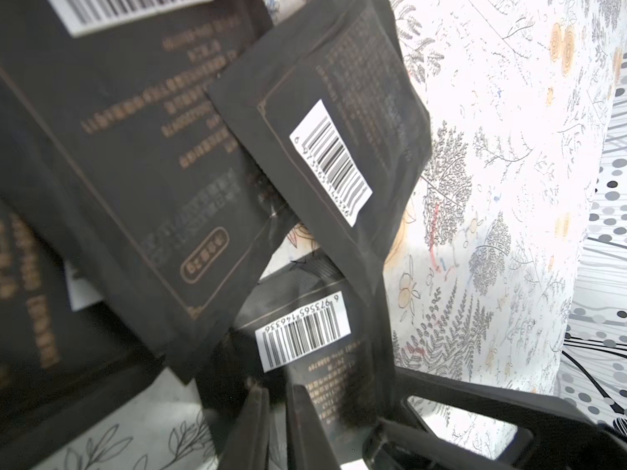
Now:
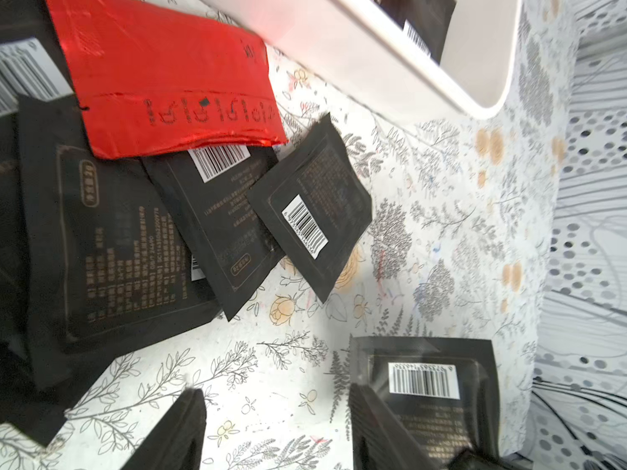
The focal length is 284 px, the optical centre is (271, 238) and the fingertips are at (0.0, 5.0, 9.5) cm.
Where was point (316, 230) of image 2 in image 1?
[353, 172]
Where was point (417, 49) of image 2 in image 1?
out of view
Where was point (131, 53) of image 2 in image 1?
out of view
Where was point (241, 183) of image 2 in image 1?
[194, 61]
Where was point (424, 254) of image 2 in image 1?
[484, 206]
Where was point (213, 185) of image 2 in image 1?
[108, 50]
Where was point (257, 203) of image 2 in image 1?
[237, 114]
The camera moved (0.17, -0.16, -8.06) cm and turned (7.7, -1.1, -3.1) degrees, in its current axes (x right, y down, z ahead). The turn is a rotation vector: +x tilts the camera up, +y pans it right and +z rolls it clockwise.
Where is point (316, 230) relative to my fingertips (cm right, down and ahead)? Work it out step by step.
Same point in image 1: (353, 172)
Lens distortion: small
Without the rotation = (353, 172) rotated by (-7.7, 1.1, 3.1) degrees = (360, 216)
Disparity in x = 360 − 316 = 44 px
Pixels from centre = 360 − 271 = 89 px
Depth = (focal length × move right − pixels from centre × move ahead) ÷ disparity = (284 × 0.17 − 89 × (-8.06)) ÷ 44 = (48.28 − (-717.34)) ÷ 44 = 765.62 ÷ 44 = 17.4 cm
Right of the camera = (x − centre x) × depth ÷ focal length = (316 − 271) × 17.4 ÷ 284 = 2.8 cm
Down from the camera = (y − centre y) × depth ÷ focal length = (230 − 238) × 17.4 ÷ 284 = -0.5 cm
From the fingertips = (right, down, depth) − fingertips = (2.8, -0.5, 17.4) − (0.0, 5.0, 9.5) = (2.8, -5.5, 7.9) cm
Is that point where the fingertips would close? no
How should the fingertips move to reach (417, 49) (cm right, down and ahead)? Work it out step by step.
Same point in image 1: out of view, so can't triangulate
Depth by eye ≈ 13.3 cm
Right of the camera ≈ 6.9 cm
Down from the camera ≈ -8.3 cm
From the fingertips = (right, down, depth) − fingertips = (6.9, -8.3, 13.3) − (0.0, 5.0, 9.5) = (6.9, -13.3, 3.8) cm
Is that point where the fingertips would close? no
